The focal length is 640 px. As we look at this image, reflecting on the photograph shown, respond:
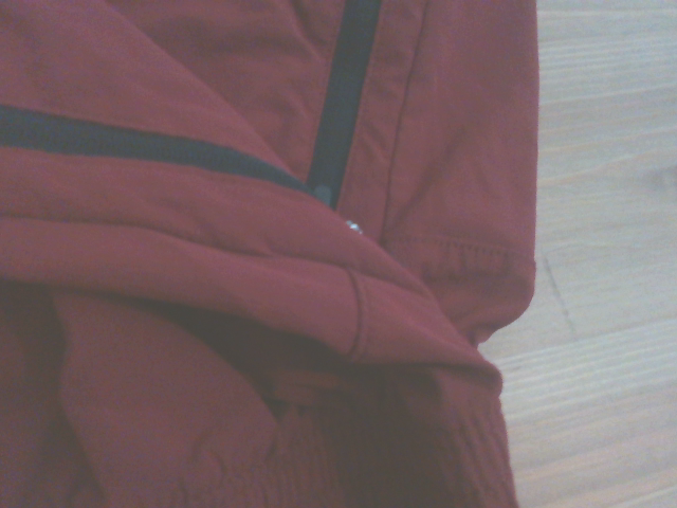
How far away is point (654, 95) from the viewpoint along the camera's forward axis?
0.22 m

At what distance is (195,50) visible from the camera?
0.601ft

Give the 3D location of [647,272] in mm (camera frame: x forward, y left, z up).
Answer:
(201, -97, -3)

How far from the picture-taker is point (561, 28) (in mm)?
213

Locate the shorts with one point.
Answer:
[212, 266]

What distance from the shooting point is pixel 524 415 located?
18.2 centimetres

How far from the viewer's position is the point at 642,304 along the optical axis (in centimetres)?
19.8

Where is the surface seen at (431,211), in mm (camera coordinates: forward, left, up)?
(174, -26, 14)

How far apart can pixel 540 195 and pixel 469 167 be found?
0.03 m

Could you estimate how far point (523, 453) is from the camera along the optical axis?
179 millimetres

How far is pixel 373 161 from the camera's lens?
0.591 feet

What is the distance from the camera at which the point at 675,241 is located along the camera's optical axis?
205mm

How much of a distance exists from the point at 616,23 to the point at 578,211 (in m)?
0.07

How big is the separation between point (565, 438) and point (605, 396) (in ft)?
0.06
